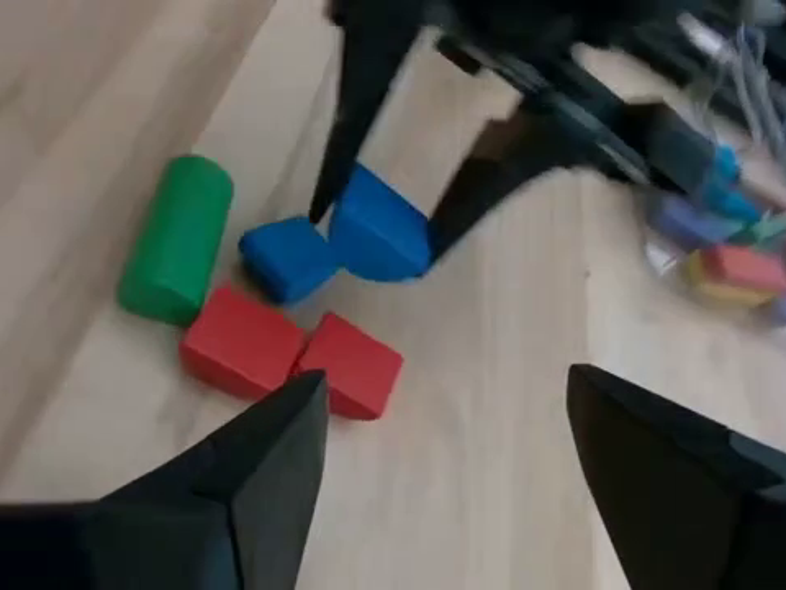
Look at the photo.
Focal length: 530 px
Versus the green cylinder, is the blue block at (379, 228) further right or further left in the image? right
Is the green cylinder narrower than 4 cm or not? yep
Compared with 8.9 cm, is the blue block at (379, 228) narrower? yep
